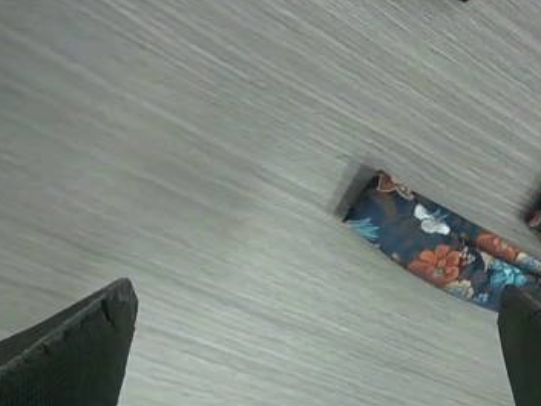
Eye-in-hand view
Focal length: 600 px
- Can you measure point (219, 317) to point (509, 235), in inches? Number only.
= 7.3
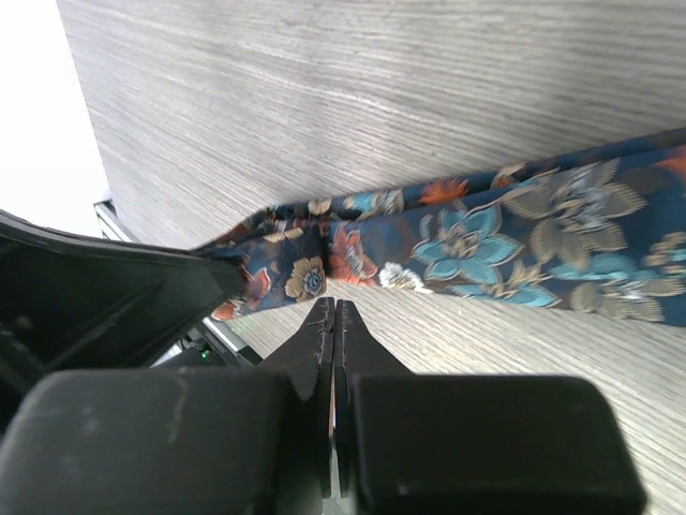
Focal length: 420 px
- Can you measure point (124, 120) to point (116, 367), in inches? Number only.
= 11.2
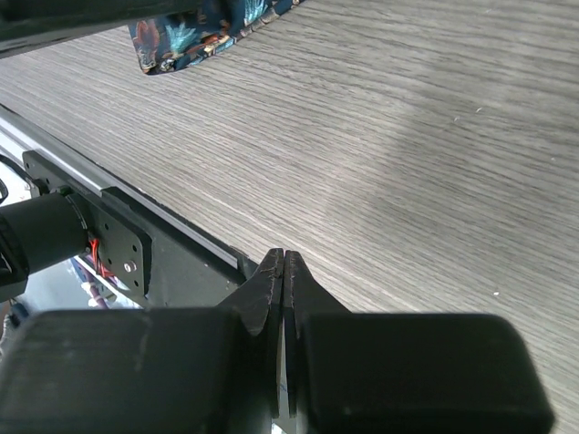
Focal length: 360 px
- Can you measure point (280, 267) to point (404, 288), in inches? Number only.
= 3.1
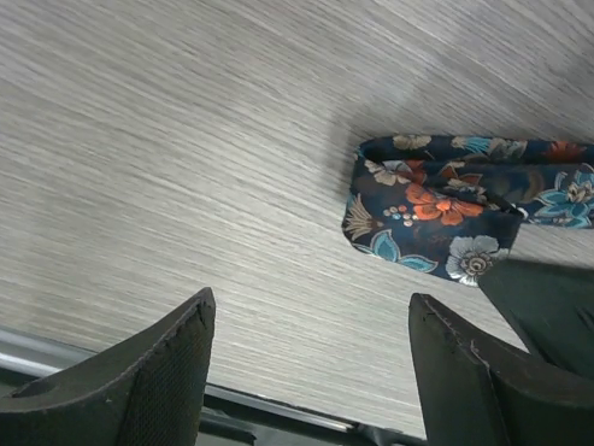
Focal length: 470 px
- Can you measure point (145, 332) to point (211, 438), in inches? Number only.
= 9.5
